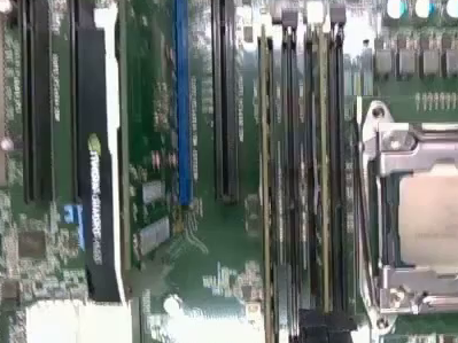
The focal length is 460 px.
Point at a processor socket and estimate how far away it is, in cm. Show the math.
Location: (442, 221)
Endpoints: (440, 123), (446, 311)
Span in pixels = √((446 − 440)² + (311 − 123)²) = 188 px
True span ≈ 8.5 cm
Distance from the camera = focal length × true span ÷ span in pixels = 460 × 8.5 ÷ 188 = 20.8 cm
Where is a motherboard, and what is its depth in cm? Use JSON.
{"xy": [238, 103], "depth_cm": 20.6}
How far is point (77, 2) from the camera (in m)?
0.202
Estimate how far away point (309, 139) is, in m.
0.207
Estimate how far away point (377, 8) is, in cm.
20.8
